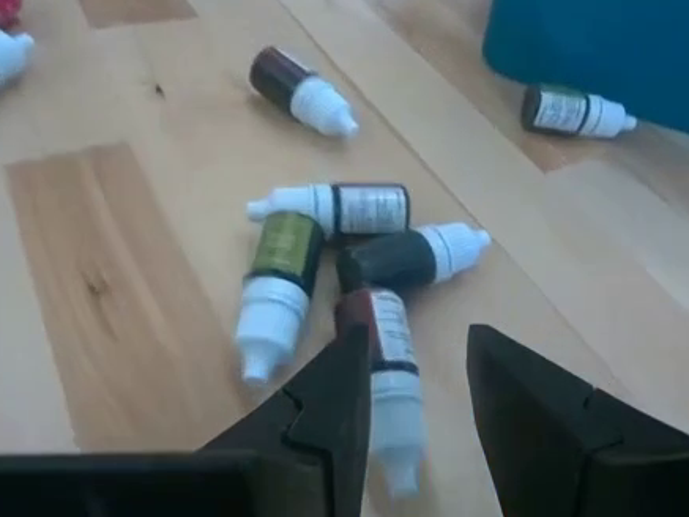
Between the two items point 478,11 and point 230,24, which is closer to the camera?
point 230,24

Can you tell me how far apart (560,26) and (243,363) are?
191 millimetres

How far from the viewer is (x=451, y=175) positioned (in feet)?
0.622

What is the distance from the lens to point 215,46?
22.3 centimetres

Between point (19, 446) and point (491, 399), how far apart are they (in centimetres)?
10.1

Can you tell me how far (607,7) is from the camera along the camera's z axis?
202mm

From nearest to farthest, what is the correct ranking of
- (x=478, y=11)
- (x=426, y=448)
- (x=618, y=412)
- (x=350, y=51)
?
(x=618, y=412) → (x=426, y=448) → (x=350, y=51) → (x=478, y=11)

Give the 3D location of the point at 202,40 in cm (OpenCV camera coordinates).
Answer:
(-6.2, -9.5, 22.5)

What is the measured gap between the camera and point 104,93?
0.636 ft

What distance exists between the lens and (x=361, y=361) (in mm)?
88

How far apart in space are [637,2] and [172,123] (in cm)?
18.7

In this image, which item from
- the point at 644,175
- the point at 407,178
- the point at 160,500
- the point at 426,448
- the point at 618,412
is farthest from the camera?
the point at 644,175

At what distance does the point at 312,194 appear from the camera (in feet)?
0.490

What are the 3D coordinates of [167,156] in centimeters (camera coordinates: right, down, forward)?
(-6.0, -3.5, 17.7)

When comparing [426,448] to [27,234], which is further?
[27,234]

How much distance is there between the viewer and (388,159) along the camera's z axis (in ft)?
0.624

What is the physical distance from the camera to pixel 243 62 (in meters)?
0.218

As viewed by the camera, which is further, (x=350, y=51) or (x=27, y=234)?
(x=350, y=51)

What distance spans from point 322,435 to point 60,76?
0.193 metres

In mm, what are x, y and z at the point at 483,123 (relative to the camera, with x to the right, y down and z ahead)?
(59, -57, 213)

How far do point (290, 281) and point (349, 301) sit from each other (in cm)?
1.6

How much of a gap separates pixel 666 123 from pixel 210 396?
232 millimetres

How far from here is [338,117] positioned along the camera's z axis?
0.183m
